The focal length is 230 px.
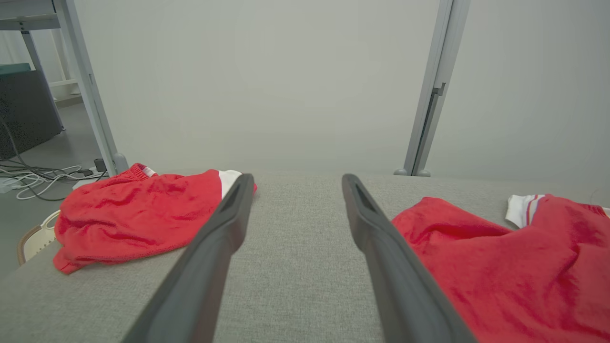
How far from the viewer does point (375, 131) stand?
68.7cm

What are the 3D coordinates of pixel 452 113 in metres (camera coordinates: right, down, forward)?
(0.414, -0.145, 0.645)

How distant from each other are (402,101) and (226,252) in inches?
26.55

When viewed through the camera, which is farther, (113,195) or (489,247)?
(113,195)

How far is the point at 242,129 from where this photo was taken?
0.722 metres

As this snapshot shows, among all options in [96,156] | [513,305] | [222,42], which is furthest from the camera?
[96,156]

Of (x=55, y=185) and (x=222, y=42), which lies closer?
(x=222, y=42)

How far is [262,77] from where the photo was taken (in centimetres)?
64.9

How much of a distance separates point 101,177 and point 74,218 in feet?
3.467

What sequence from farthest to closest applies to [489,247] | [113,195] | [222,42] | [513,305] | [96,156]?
[96,156], [222,42], [113,195], [489,247], [513,305]

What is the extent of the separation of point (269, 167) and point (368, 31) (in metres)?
0.476

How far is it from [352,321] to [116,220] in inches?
10.80

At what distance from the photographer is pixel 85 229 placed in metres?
0.261

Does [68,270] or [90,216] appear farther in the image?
[90,216]

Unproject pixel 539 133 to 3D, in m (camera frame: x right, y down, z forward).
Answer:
(0.675, -0.090, 0.643)

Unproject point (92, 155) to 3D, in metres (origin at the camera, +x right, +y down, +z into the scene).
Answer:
(-1.267, -0.059, 1.345)

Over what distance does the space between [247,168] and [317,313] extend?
2.038 feet

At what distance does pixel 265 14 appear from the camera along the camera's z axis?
582 mm

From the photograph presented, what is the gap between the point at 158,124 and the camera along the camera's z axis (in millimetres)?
740

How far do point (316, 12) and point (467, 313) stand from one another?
64.1cm

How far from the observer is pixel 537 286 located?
19.4 cm

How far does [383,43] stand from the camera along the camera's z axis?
58.7cm

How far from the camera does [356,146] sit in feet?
2.337
